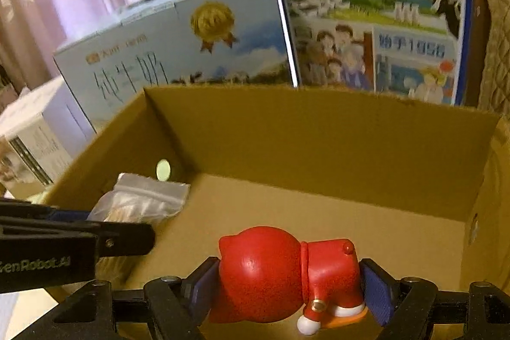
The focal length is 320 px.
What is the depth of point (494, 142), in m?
0.189
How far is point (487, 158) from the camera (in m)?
0.199
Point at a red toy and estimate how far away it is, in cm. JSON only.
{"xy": [270, 273], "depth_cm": 11.8}
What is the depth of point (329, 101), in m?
0.239
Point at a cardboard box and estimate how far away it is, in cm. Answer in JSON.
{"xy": [418, 182], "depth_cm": 26.5}
